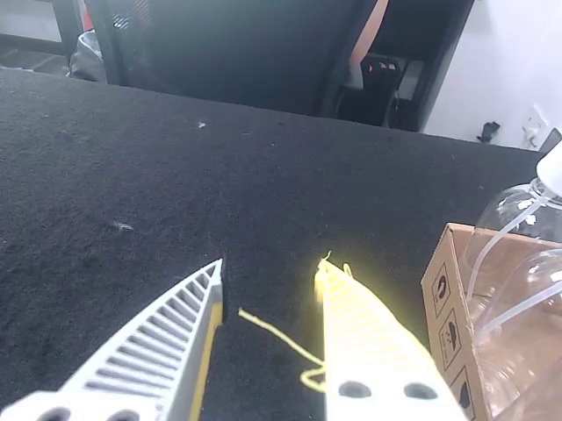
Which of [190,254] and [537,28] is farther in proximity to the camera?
[537,28]

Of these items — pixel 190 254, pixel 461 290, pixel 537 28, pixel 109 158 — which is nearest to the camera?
pixel 461 290

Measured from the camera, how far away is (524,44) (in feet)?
4.030

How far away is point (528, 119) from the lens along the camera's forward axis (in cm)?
132.3

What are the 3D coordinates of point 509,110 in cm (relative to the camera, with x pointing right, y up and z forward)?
(80.5, 32.0, 134.9)

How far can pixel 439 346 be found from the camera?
20.3 cm

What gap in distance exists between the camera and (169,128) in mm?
370

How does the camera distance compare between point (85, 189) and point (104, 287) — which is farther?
point (85, 189)

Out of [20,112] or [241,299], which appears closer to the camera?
[241,299]

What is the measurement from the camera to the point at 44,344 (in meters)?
0.199

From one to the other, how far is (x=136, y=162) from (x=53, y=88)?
0.549 ft

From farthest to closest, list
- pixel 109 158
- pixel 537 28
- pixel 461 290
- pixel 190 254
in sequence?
pixel 537 28, pixel 109 158, pixel 190 254, pixel 461 290

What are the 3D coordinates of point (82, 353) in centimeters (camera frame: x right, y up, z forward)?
(-9.3, -7.3, 19.8)

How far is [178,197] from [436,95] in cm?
121.8

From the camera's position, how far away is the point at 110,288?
0.227m

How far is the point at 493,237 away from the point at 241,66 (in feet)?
1.571

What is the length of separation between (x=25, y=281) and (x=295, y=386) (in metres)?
0.159

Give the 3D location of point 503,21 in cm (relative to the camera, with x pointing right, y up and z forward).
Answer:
(70.6, 55.7, 121.0)

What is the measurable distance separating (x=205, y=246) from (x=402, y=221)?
14.7 cm

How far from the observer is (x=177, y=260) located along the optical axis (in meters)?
0.247

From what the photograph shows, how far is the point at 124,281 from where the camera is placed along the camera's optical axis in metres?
0.231

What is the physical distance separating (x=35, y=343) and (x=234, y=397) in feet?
0.338

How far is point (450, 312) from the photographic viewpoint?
0.195 meters
